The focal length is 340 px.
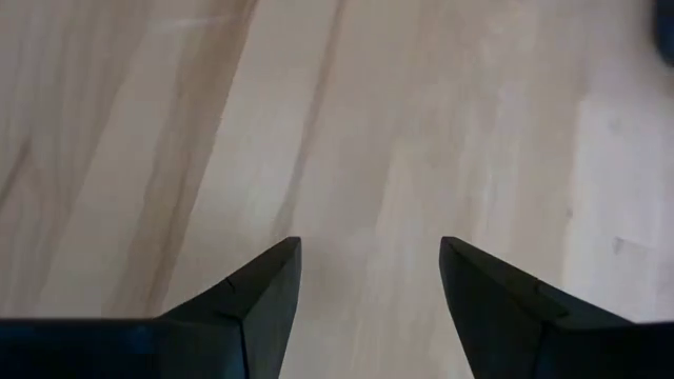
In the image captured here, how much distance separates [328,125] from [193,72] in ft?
0.237

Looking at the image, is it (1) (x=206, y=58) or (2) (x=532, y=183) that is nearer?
(1) (x=206, y=58)

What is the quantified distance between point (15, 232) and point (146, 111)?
0.072 meters

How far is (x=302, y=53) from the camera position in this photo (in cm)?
18.6

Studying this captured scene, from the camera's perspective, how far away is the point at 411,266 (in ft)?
0.631

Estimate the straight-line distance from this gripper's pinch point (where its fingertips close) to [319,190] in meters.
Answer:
0.077

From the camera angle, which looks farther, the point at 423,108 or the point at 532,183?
the point at 532,183

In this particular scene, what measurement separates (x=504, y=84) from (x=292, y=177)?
0.526 feet

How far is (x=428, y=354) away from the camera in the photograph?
190 mm

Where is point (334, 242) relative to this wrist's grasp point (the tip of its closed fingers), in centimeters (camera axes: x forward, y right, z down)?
(7.1, -1.3, 0.8)

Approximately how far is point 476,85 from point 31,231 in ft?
0.812

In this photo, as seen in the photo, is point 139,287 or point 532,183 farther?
point 532,183

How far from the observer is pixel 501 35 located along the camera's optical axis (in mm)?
234

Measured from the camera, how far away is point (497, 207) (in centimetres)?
21.6

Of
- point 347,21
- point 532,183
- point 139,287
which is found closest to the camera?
point 139,287

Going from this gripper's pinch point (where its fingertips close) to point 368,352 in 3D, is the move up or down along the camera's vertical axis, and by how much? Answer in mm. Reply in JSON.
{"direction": "down", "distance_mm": 66}

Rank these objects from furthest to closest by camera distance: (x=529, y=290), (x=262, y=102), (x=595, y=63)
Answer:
(x=595, y=63) → (x=262, y=102) → (x=529, y=290)

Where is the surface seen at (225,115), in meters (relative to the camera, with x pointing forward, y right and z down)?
(0.169, -0.057, -0.038)

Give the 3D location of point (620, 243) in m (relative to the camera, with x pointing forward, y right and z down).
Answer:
(0.248, 0.207, 0.038)

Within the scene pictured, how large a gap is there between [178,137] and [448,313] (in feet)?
0.568

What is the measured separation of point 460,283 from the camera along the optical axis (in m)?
0.090

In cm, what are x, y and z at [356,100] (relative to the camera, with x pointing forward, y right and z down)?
(19.3, 0.9, -5.2)

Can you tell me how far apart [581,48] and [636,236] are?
148mm

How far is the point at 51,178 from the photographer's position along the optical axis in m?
0.144

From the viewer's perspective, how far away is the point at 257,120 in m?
0.174

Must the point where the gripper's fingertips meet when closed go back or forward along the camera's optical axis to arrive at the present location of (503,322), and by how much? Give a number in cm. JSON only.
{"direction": "back", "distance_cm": 3.8}

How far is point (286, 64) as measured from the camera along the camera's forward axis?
182mm
